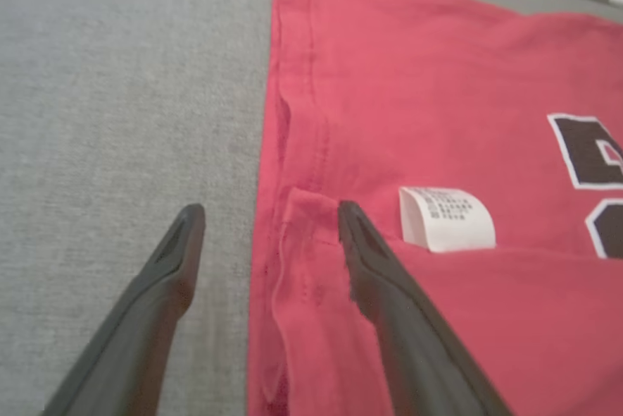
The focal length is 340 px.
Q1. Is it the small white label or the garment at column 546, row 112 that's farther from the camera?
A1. The garment.

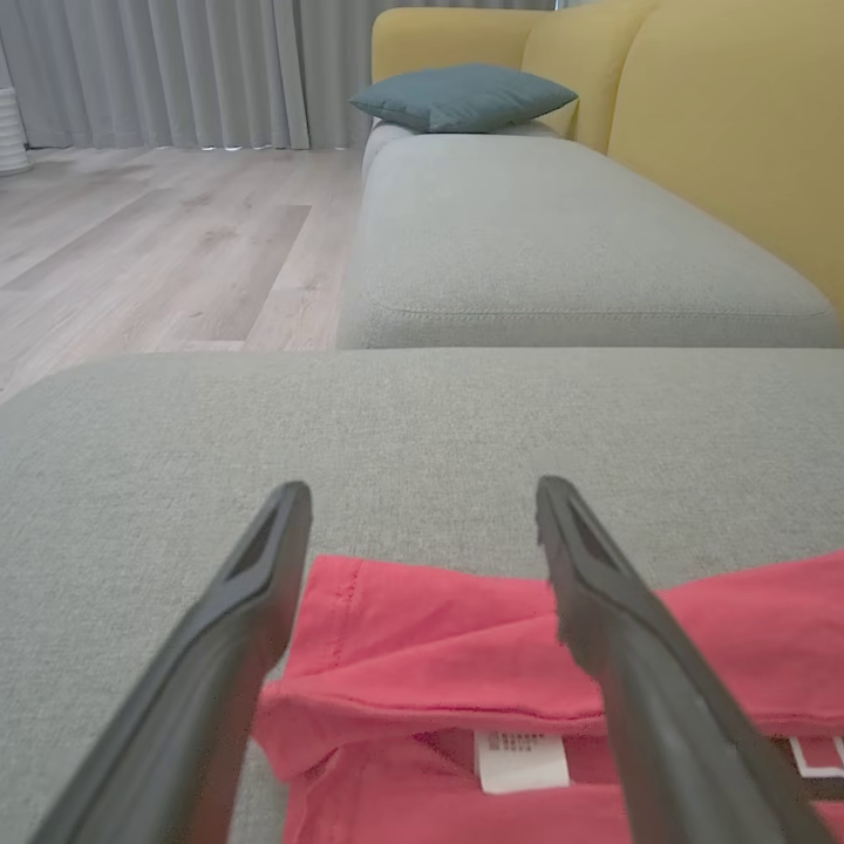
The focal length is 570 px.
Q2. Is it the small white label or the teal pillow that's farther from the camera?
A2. The teal pillow.

